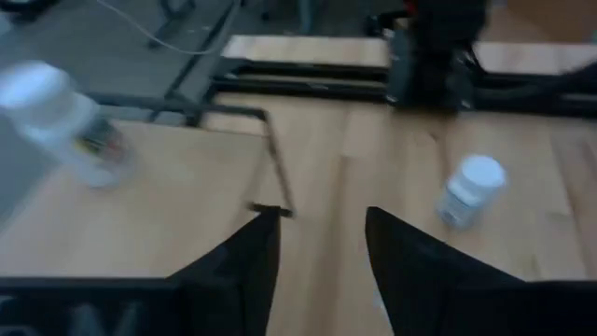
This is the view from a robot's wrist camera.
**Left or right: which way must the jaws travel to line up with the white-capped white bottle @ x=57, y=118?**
left

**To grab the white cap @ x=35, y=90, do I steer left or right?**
left

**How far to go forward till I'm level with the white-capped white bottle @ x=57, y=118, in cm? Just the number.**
10.5

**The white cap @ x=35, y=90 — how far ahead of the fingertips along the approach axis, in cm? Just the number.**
9.7

